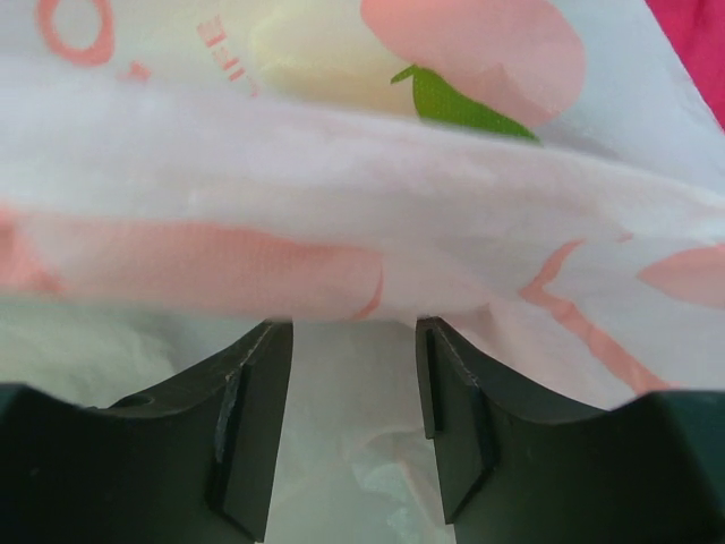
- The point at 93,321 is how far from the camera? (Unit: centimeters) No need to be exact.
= 19
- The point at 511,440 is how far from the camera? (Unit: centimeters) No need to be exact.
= 6
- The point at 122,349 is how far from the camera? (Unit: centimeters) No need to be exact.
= 19
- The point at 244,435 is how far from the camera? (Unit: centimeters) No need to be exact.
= 9
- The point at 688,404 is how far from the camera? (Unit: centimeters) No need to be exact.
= 3
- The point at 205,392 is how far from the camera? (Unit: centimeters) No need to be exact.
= 8
